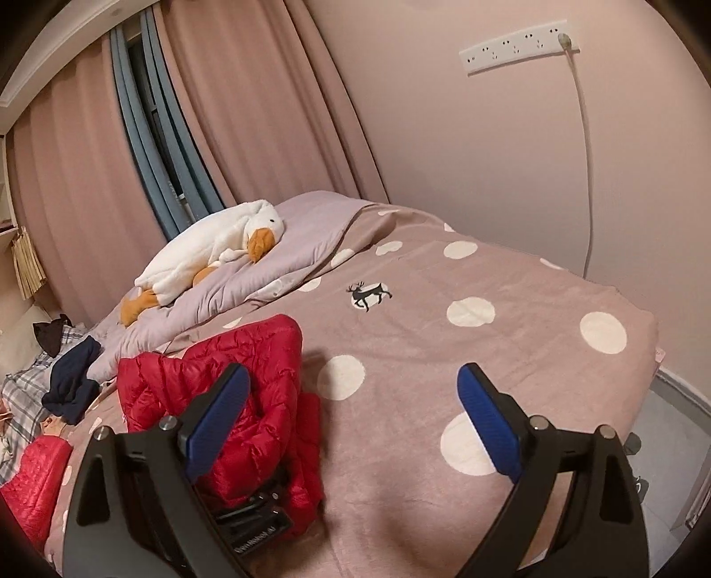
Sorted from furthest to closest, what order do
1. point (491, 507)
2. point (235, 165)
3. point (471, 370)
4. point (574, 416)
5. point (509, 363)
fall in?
point (235, 165) > point (509, 363) > point (574, 416) > point (491, 507) > point (471, 370)

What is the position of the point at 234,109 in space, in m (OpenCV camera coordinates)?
(-0.625, -0.930, 1.073)

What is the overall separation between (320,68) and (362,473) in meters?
1.691

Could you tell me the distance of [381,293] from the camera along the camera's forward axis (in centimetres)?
45.5

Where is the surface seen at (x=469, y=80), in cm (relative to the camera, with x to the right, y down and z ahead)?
(35.1, -65.7, 60.9)

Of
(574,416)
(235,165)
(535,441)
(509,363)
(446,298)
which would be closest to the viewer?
(535,441)

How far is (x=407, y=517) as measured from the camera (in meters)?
0.159

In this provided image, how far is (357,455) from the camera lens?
22.7 cm

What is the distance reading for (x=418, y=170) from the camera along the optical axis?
116.0cm

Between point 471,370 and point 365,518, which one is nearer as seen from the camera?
point 471,370

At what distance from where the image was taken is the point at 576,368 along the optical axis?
20.0 centimetres

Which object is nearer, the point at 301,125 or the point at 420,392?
the point at 420,392

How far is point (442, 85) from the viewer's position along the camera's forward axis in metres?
0.717

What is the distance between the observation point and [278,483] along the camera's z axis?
0.171 meters

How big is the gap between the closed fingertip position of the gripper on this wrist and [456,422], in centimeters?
15.4

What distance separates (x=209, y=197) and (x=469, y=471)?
1451 millimetres

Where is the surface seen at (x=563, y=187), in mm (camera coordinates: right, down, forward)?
(562, -281, 546)

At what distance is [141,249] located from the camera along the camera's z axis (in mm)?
1147

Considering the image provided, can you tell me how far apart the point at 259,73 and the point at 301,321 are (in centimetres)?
139.6

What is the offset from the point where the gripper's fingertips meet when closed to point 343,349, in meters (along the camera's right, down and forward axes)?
(-0.020, 0.044, 0.244)

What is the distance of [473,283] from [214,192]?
129.9 centimetres

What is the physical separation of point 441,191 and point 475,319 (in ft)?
3.028

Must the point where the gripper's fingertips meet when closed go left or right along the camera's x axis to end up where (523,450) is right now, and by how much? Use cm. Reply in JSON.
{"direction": "right", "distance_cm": 5.0}

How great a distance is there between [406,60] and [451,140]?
0.381m

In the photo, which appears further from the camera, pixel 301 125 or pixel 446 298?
pixel 301 125

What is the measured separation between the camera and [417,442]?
0.715ft

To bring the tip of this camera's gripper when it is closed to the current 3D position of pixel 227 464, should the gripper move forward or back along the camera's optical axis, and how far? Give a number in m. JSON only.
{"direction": "forward", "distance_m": 0.021}
